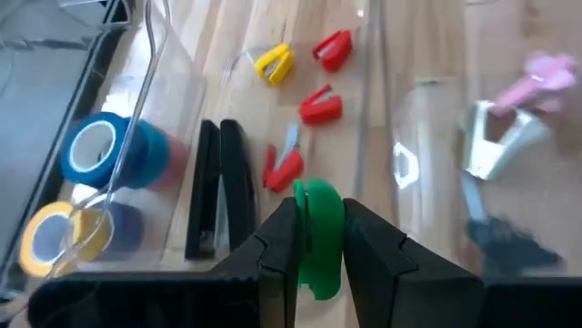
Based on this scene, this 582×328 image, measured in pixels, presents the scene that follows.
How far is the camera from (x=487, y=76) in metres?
0.271

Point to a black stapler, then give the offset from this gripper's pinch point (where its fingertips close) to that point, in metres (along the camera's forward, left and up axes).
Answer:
(218, 186), offset (0.161, 0.079, 0.001)

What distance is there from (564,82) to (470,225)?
12.2cm

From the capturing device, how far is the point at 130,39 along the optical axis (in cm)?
39.8

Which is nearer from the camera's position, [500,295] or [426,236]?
[500,295]

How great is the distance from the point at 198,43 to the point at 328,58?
184 millimetres

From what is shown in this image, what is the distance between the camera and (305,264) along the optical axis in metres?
0.098

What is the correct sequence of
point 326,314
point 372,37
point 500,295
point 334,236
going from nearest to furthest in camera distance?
point 500,295 < point 334,236 < point 326,314 < point 372,37

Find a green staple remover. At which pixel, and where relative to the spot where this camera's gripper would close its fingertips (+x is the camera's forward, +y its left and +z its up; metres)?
(317, 227), offset (-0.015, 0.002, 0.000)

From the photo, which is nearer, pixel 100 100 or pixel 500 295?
pixel 500 295

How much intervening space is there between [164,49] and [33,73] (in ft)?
0.611

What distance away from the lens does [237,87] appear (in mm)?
328

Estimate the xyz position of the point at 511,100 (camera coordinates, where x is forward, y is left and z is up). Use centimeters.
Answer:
(22.6, -16.9, 5.1)

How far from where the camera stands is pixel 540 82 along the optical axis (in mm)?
215

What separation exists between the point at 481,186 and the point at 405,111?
91 mm

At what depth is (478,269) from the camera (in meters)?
0.218

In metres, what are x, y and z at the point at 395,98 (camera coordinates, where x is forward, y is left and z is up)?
(0.282, -0.097, 0.065)

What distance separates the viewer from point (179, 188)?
11.74 inches

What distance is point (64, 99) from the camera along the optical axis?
0.364m
